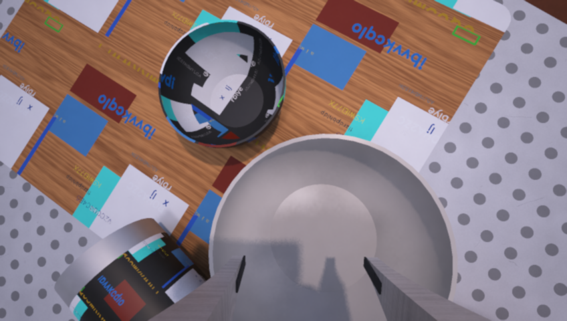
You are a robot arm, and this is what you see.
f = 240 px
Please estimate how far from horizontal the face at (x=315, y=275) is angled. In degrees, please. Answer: 0 degrees
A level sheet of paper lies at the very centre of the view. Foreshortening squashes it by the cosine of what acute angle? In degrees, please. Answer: 8 degrees
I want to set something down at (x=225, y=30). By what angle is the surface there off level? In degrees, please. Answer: 82 degrees
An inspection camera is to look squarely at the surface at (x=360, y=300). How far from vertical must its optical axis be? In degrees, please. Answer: 38 degrees
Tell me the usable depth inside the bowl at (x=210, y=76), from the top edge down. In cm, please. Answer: 4 centimetres
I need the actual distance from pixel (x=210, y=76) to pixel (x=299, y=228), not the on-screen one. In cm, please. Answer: 14 centimetres
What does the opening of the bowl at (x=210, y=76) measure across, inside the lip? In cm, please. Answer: 9 centimetres
